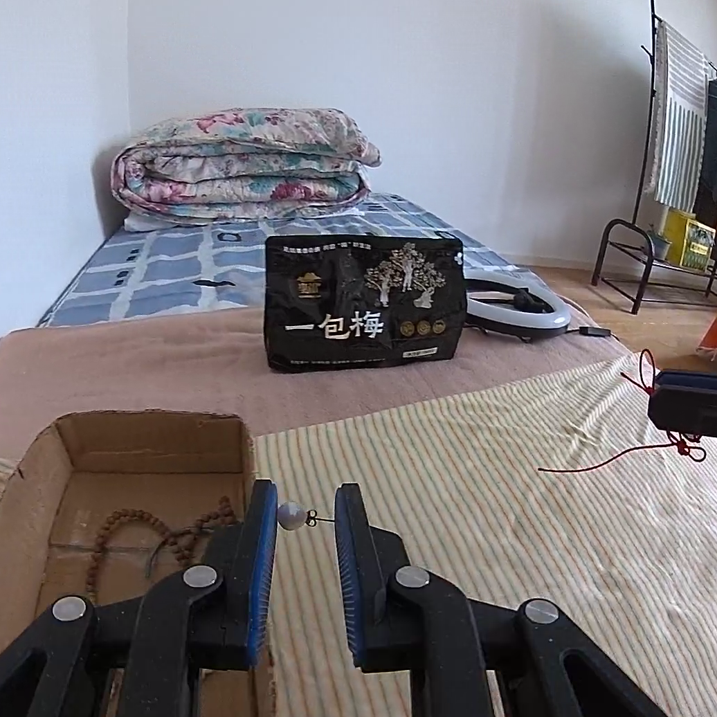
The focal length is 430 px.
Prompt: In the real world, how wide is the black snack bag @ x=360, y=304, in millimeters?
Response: 148 mm

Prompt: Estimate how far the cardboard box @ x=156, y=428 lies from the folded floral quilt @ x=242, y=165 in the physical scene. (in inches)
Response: 37.4 in

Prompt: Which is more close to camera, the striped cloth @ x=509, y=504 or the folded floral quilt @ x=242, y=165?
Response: the striped cloth

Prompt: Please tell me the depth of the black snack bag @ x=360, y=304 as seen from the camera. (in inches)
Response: 18.3 in

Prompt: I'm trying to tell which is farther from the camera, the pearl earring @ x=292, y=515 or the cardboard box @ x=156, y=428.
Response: the cardboard box

